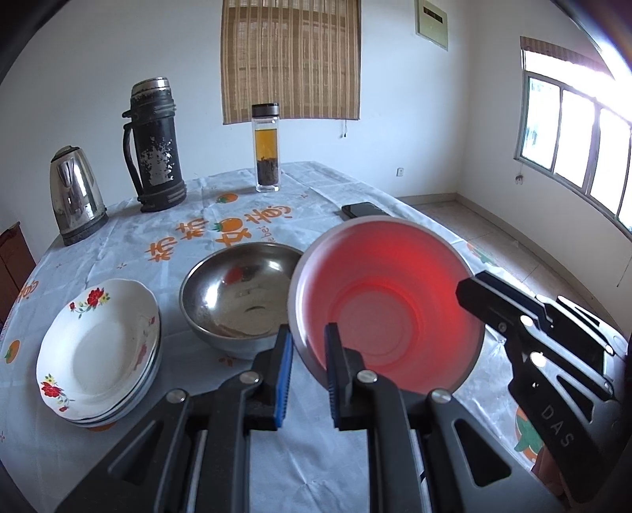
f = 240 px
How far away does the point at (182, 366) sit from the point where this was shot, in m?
~0.192 m

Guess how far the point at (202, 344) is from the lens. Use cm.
~21.4 cm

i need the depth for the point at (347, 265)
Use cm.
~15.9 cm

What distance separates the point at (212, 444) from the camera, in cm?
~4.6 cm

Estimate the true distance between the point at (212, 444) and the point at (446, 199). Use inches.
~135.5 in

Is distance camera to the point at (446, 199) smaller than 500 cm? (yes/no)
yes

